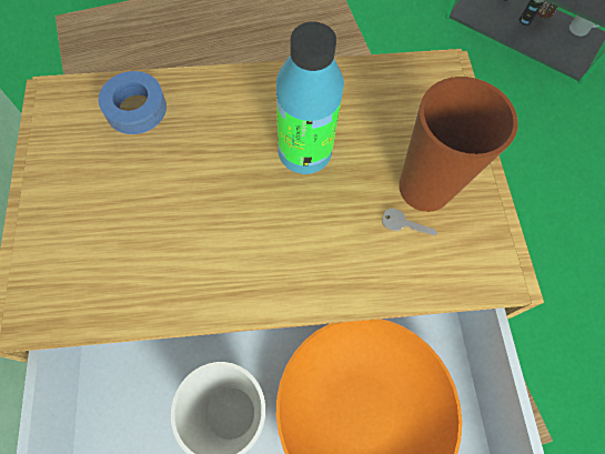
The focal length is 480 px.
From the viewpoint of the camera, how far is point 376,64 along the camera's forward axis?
1.559ft

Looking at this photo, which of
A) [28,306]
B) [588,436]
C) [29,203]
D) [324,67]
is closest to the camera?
[324,67]

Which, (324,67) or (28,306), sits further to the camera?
(28,306)

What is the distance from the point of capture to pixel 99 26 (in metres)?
1.13

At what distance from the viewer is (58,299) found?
1.233 feet

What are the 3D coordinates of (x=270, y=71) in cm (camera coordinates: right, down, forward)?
(-3.2, -15.3, 46.8)

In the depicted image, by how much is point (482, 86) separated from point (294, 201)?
0.17 m

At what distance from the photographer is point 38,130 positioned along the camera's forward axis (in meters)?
0.43

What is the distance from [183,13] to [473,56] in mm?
1382

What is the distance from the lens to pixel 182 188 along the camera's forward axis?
1.366 feet

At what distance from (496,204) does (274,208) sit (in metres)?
0.19

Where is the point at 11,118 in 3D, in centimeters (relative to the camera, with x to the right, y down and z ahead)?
(-82.3, -30.7, 132.3)

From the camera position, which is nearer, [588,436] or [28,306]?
[28,306]

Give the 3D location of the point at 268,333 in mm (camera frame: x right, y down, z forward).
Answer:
(-35, 109, 491)

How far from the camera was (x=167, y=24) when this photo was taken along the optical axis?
44.76 inches

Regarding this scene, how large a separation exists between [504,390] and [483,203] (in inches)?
6.30

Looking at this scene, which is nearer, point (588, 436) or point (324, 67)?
point (324, 67)

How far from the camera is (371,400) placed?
0.47 m

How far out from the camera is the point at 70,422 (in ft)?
1.45

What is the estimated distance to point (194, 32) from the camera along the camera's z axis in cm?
113.1

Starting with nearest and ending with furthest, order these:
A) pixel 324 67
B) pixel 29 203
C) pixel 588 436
pixel 324 67 < pixel 29 203 < pixel 588 436

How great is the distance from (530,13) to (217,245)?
2158 mm

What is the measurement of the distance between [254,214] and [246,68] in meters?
0.16
